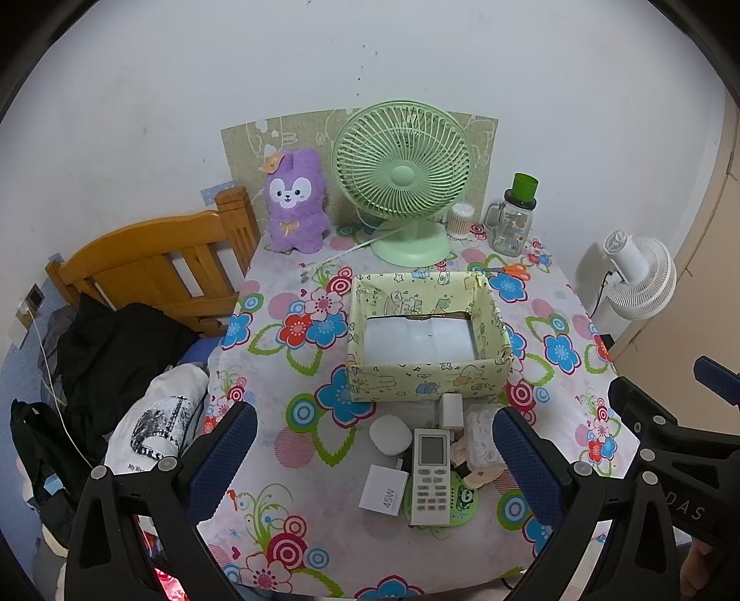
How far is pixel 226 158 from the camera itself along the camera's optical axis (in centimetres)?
49.0

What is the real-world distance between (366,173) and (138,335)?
0.80 meters

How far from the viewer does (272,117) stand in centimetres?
43.8

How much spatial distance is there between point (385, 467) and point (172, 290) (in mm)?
802

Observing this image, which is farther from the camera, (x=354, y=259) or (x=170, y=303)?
(x=170, y=303)

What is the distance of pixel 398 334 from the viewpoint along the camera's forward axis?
1.446ft

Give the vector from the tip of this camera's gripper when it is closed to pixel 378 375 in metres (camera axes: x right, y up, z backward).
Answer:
(0.006, -0.023, -0.181)

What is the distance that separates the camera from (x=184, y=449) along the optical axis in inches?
18.32

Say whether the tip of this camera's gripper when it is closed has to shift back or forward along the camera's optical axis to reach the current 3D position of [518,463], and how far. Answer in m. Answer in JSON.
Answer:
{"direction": "back", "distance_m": 0.046}

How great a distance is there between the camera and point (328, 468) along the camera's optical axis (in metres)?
0.32

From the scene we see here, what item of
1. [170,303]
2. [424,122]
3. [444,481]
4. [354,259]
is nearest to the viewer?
[444,481]

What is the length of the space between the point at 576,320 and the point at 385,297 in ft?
1.28

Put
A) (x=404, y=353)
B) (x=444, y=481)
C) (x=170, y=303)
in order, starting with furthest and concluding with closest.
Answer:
(x=170, y=303) > (x=404, y=353) > (x=444, y=481)

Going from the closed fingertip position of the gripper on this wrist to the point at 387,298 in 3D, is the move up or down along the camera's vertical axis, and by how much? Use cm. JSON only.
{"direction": "up", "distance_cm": 7.1}

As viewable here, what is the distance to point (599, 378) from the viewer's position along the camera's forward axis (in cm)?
37.7

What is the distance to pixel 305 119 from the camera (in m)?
0.45

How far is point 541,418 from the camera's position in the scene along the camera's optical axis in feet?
1.14

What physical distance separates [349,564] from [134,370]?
733 mm

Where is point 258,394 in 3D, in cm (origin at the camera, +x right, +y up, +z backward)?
(-16.9, -10.5, -38.7)

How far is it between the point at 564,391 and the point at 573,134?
61.2cm

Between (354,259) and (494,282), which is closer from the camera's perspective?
(494,282)

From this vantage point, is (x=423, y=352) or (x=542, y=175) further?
(x=542, y=175)

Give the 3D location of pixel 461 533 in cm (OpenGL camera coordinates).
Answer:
(10.7, -25.3, -26.0)

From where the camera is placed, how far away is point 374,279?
1.307 ft

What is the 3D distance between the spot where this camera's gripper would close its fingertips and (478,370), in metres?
0.21

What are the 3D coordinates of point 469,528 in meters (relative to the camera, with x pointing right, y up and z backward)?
(0.116, -0.249, -0.263)

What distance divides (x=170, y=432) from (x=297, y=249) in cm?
48.7
